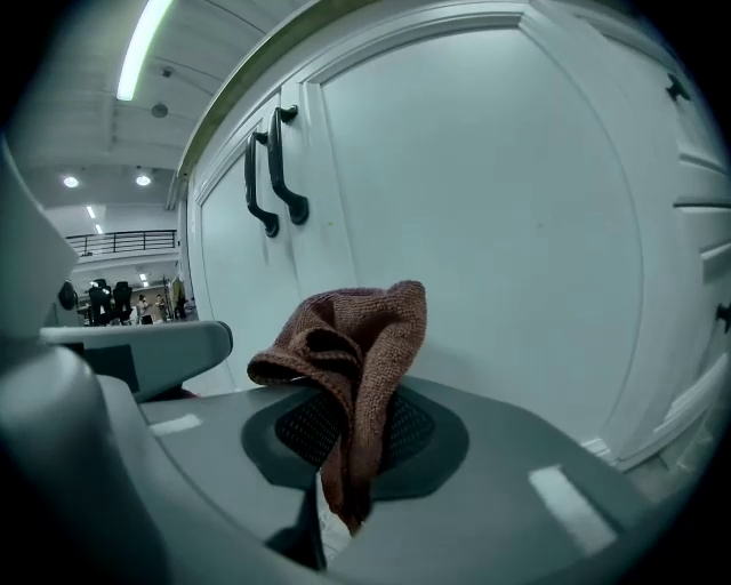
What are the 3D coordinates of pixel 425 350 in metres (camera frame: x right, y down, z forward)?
(0.037, 0.038, 0.097)

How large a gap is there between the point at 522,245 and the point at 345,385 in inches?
4.53

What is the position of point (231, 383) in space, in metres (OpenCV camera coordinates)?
(-0.248, 0.181, 0.254)

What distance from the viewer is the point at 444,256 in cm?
8.6

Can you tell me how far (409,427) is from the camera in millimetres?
63

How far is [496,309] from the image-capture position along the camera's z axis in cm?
7.7

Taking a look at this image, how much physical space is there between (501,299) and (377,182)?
9.8 centimetres

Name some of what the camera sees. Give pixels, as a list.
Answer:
- cloth [356, 343]

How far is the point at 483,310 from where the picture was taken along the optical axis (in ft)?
0.264

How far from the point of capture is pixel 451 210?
3.20 inches

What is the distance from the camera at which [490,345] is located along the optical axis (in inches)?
3.15

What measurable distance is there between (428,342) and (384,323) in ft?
0.120

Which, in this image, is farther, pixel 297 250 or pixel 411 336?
pixel 297 250

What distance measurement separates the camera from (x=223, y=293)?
210 mm

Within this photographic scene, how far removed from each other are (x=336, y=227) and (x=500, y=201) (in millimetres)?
96

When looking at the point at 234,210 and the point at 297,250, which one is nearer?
the point at 297,250

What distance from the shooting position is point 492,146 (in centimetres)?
6.4

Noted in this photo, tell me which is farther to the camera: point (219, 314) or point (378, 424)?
point (219, 314)
